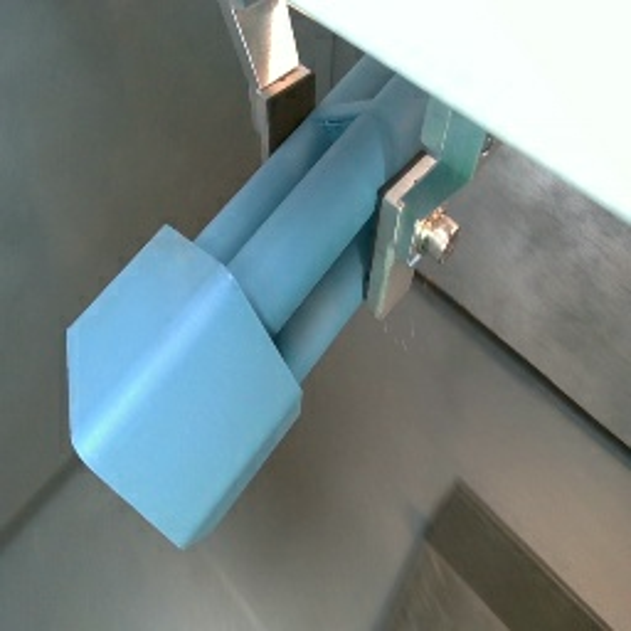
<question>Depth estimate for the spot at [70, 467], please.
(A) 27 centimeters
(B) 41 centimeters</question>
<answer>(A)</answer>
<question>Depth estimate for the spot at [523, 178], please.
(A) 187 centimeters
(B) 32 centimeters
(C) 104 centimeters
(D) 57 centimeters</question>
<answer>(B)</answer>
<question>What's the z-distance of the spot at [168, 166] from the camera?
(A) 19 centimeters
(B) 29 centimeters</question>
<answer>(B)</answer>
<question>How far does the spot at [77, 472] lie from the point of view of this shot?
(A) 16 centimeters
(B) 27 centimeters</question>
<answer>(B)</answer>
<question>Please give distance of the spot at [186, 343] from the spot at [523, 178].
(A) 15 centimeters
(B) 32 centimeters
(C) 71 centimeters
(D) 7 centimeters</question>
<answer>(B)</answer>
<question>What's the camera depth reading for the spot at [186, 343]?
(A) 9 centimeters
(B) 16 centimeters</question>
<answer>(A)</answer>
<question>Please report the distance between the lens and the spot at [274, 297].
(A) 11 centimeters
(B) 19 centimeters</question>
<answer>(A)</answer>
